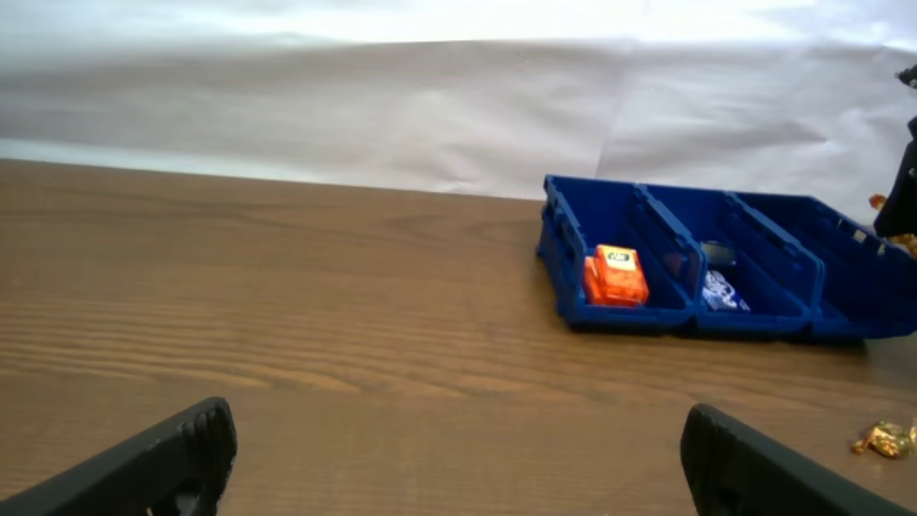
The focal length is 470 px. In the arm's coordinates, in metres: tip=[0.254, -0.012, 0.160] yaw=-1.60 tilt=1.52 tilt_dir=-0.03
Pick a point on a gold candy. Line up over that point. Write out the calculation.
Gold candy: at (890, 439)
Where the gripper would land: below the image
Gap right in the image ≈ 0.303 m
Gap up in the image ≈ 0.162 m
Image right, in the arm's axes = (cos(yaw), sin(yaw)) = (cos(-1.60), sin(-1.60)) = (-0.029, -1.000)
Image up, in the arm's axes = (-sin(yaw), cos(yaw)) = (1.000, -0.029)
Move = gap right × image right + gap up × image up = 0.303 × (-0.029, -1.000) + 0.162 × (1.000, -0.029) = (0.153, -0.308) m
New position = tip + move = (0.254, -0.012) + (0.153, -0.308) = (0.407, -0.320) m
Distance to move = √(0.153² + (-0.308)²) = 0.344 m
Lined up before the move (within 0.02 m)? 0.344 ≥ 0.02, so no
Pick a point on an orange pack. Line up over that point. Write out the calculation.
Orange pack: at (616, 287)
Where the gripper would land: below the image
Gap right in the image ≈ 0.135 m
Gap up in the image ≈ 0.266 m
Image right, in the arm's axes = (cos(yaw), sin(yaw)) = (cos(-1.60), sin(-1.60)) = (-0.029, -1.000)
Image up, in the arm's axes = (-sin(yaw), cos(yaw)) = (1.000, -0.029)
Move = gap right × image right + gap up × image up = 0.135 × (-0.029, -1.000) + 0.266 × (1.000, -0.029) = (0.262, -0.143) m
New position = tip + move = (0.254, -0.012) + (0.262, -0.143) = (0.516, -0.155) m
Distance to move = √(0.262² + (-0.143)²) = 0.298 m
Lined up before the move (within 0.02 m)? 0.298 ≥ 0.02, so no
